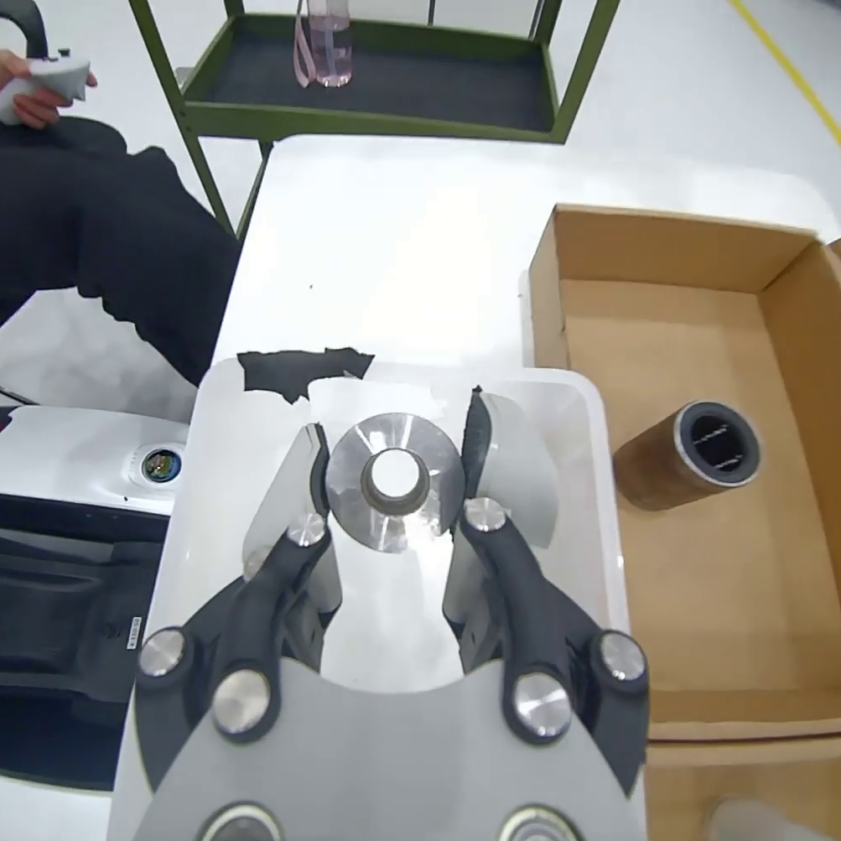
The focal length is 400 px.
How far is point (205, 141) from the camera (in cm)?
127.4
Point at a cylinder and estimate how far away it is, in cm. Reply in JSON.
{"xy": [693, 434], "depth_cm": 22.3}
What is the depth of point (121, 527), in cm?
53.1
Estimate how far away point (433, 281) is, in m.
0.336
